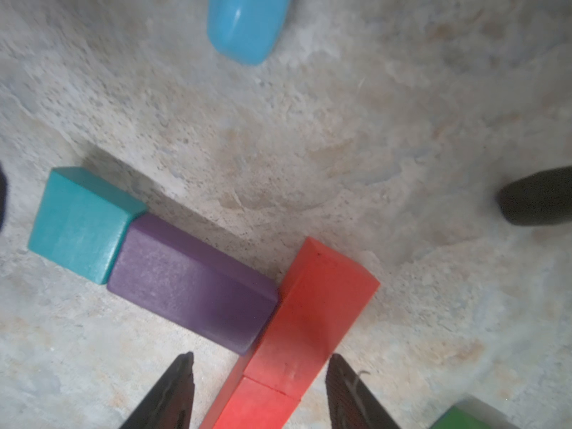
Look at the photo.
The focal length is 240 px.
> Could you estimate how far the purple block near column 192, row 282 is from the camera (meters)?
0.087 m
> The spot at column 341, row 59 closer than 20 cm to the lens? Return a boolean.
true
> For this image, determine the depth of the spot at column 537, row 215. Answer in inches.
3.8 in
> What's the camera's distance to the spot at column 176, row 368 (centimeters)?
7.7 cm
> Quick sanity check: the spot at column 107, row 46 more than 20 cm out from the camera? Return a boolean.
false
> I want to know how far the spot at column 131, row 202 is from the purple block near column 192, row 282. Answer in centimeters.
3.7 cm
